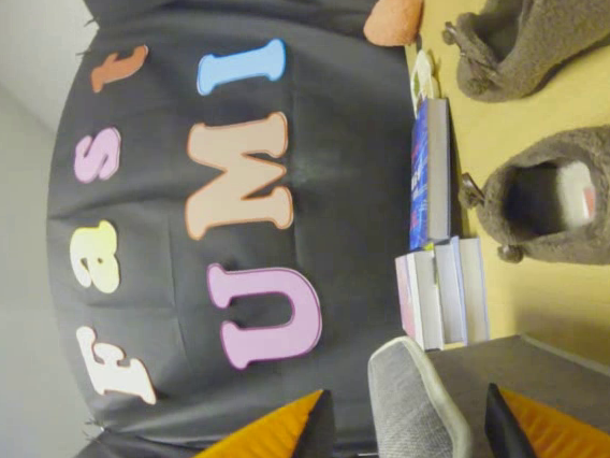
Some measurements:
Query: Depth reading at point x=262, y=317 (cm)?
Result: The depth is 91.5 cm.
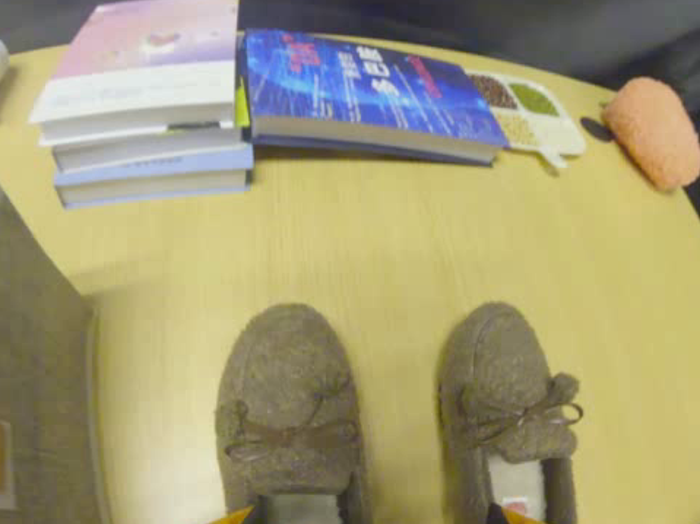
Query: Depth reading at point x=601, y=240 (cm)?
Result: The depth is 47.8 cm.
